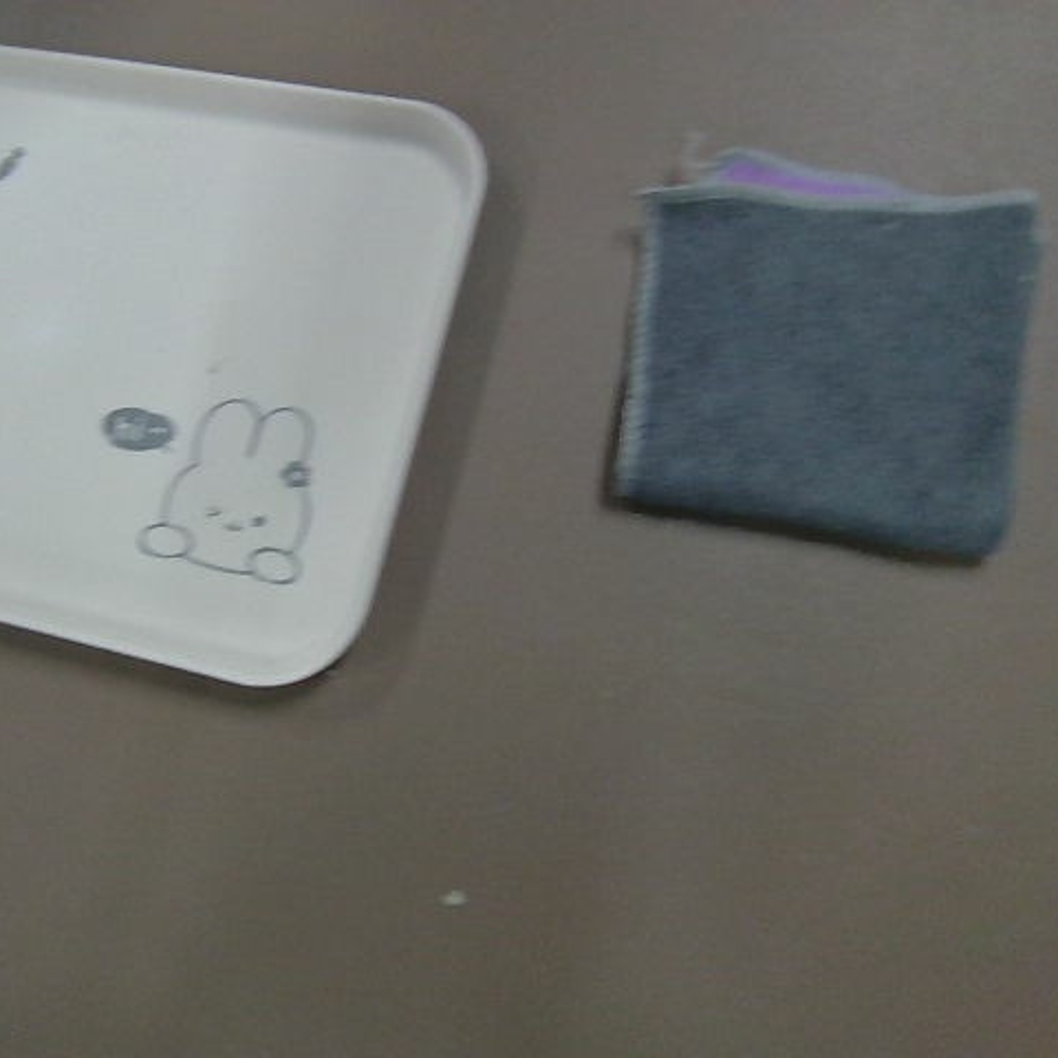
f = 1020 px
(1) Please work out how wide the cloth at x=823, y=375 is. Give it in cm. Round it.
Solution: 12 cm
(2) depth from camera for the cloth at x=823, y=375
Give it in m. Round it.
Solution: 0.34 m
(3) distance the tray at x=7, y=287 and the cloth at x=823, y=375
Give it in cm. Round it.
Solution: 30 cm
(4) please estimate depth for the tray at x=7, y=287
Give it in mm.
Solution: 399 mm
